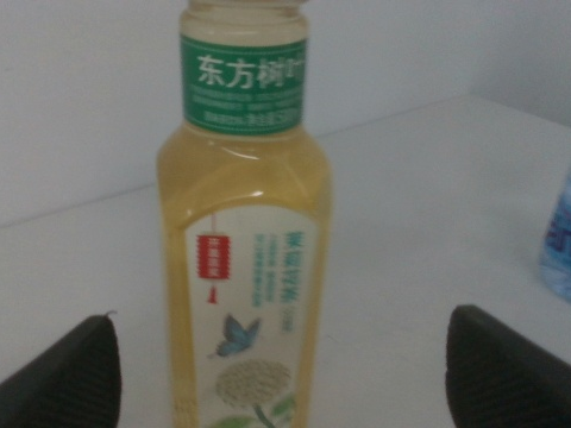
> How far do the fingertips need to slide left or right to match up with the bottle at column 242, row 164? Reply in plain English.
For the bottle at column 242, row 164: 1.1 cm to the left.
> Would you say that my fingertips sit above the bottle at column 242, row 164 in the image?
No.
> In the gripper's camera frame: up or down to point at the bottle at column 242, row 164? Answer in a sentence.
That's a move up.
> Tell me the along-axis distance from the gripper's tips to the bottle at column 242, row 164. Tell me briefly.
Close to 5.6 cm.
